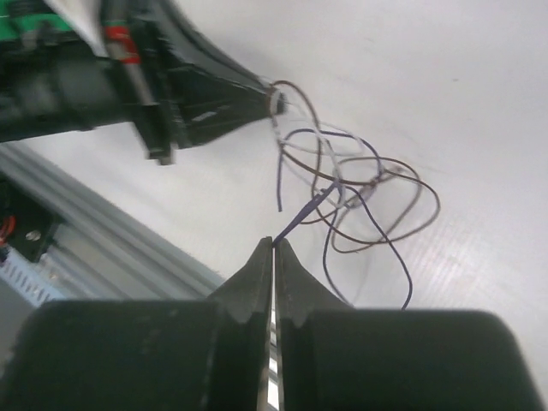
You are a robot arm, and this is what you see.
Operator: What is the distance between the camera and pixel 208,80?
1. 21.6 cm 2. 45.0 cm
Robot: 1
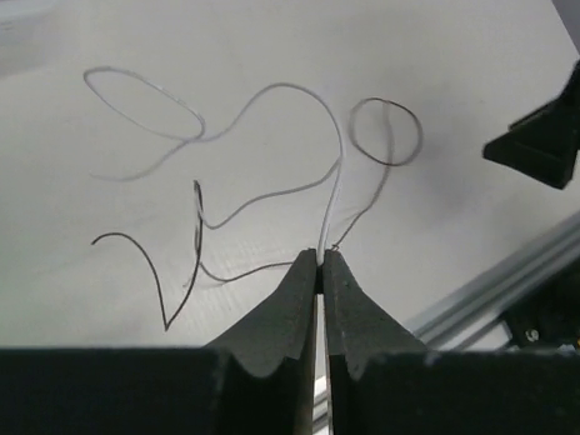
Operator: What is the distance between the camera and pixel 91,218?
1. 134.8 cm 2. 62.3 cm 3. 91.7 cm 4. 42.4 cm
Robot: 4
